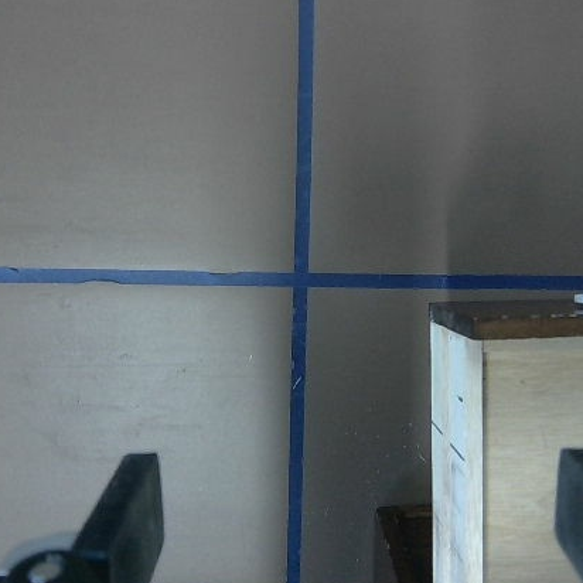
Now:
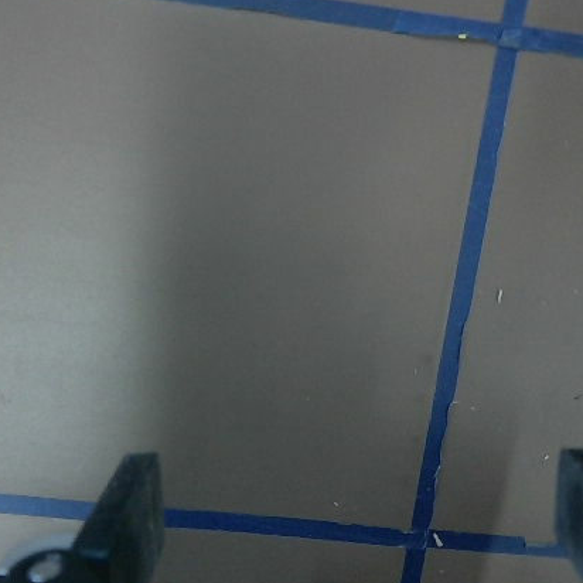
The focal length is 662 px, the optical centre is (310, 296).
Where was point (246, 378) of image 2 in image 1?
[520, 173]
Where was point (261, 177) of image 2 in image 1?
[526, 28]
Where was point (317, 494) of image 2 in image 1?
[572, 256]
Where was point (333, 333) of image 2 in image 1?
[578, 135]
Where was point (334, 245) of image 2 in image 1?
[577, 72]
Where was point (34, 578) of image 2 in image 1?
on the gripper
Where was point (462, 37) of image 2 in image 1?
out of view
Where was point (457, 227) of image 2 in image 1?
out of view
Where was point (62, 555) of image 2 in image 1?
on the gripper
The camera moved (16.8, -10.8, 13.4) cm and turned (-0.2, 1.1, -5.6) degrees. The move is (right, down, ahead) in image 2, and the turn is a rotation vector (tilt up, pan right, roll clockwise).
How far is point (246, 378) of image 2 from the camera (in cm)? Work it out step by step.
Match in image 1: (520, 173)
Lens distortion: small
With the camera's turn undone = (520, 173) rotated by (0.2, -1.1, 5.6) degrees = (517, 192)
Shift in x = 517 - 246 = 271 px
Pixels from centre = 517 - 310 = 207 px
Depth = (focal length · move right - pixels from centre · move ahead) / shift = (662 · 16.8 - 207 · 13.4) / 271 = (11121.6 - 2773.8) / 271 = 8347.8 / 271 = 30.8 cm
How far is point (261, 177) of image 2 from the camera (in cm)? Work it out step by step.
Match in image 1: (526, 28)
Lens distortion: small
With the camera's turn undone = (526, 28) rotated by (0.2, -1.1, 5.6) degrees = (537, 49)
Shift in x = 537 - 261 = 276 px
Pixels from centre = 537 - 310 = 227 px
Depth = (focal length · move right - pixels from centre · move ahead) / shift = (662 · 16.8 - 227 · 13.4) / 276 = (11121.6 - 3041.8) / 276 = 8079.8 / 276 = 29.3 cm
